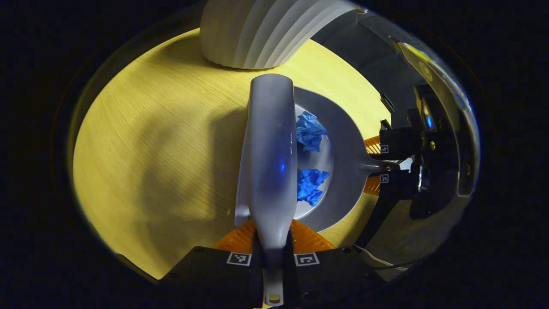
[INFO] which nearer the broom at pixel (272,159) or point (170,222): broom at pixel (272,159)
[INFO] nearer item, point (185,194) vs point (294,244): point (294,244)
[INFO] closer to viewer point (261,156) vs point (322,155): point (261,156)
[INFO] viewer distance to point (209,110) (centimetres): 16
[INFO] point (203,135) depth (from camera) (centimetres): 16
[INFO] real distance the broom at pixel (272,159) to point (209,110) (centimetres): 14
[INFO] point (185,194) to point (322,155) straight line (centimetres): 21
